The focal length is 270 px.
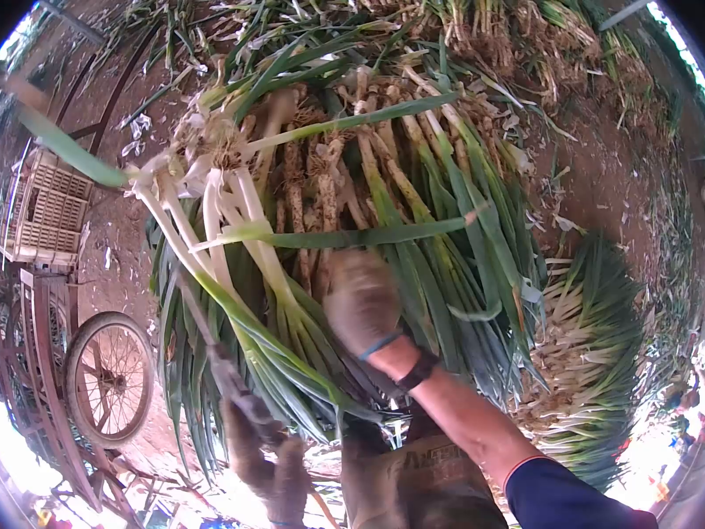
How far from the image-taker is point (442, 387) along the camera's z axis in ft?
1.029

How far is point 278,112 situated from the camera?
49.8 cm

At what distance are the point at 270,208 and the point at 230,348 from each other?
0.286 meters

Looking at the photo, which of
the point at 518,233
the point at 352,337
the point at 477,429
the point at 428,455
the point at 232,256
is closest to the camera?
the point at 477,429

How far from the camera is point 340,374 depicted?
0.571 m

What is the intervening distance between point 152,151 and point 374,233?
1.429 m

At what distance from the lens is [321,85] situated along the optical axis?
61.9 centimetres

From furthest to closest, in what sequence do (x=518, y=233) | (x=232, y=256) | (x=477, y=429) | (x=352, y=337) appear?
(x=518, y=233) > (x=232, y=256) > (x=352, y=337) > (x=477, y=429)

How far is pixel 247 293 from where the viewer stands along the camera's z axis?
1.627ft

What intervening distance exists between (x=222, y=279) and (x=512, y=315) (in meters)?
0.566

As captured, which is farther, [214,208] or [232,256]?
[232,256]

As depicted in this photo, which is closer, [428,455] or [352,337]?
[352,337]

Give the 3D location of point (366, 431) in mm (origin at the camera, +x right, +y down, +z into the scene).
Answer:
(43, 510, 715)

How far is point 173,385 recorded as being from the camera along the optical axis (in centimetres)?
41.4

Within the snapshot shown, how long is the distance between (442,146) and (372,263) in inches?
14.86

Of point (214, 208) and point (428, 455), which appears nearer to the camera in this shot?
point (214, 208)

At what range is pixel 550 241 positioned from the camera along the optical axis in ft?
4.083

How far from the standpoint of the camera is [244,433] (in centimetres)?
22.0

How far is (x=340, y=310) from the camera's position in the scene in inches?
15.31

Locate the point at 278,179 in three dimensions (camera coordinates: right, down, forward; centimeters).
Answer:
(-16.2, -18.9, 56.3)

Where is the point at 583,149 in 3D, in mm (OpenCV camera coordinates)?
(1565, -797, 1201)

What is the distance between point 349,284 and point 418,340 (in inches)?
12.30

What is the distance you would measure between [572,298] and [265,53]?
82.39 inches
